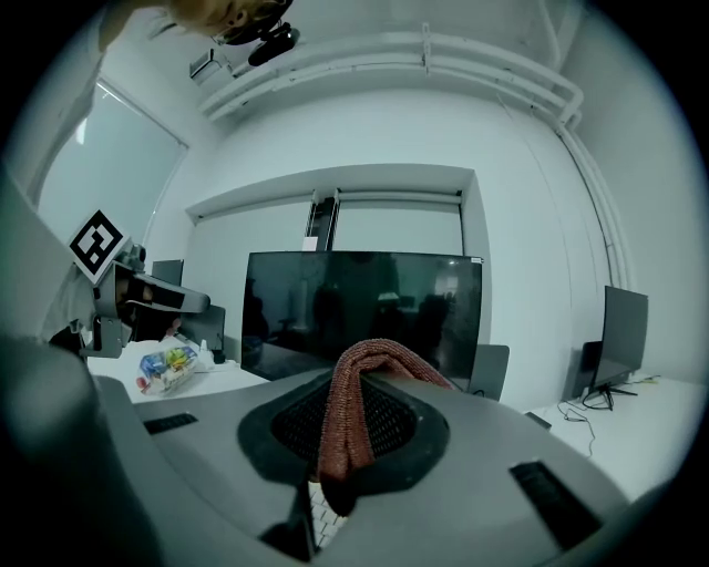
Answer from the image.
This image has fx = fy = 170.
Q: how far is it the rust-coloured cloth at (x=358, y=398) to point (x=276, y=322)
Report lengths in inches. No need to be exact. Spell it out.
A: fifteen inches
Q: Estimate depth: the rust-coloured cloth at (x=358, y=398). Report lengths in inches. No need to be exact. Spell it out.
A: three inches
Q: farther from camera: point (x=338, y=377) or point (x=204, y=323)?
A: point (x=204, y=323)
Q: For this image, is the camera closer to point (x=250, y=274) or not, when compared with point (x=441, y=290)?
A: no
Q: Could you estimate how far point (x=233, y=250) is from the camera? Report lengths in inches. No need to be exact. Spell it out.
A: forty inches
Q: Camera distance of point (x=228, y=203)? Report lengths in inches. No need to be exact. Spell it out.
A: forty-one inches
